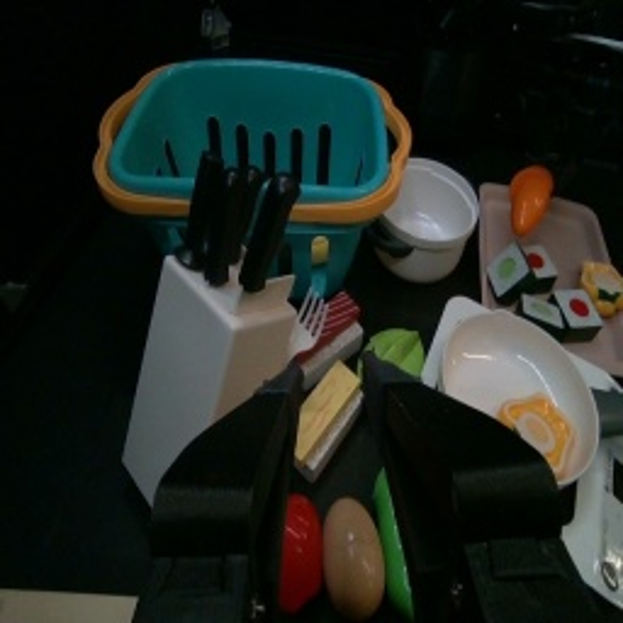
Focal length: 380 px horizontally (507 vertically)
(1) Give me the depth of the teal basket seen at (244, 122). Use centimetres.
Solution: Roughly 47.1 centimetres
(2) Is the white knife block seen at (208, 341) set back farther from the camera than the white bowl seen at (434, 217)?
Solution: Nope
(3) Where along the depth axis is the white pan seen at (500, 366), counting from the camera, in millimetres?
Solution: Roughly 400 millimetres
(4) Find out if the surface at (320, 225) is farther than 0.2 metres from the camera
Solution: Yep
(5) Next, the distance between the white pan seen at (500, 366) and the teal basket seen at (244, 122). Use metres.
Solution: Roughly 0.364 metres
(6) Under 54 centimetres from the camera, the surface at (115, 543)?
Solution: Yep
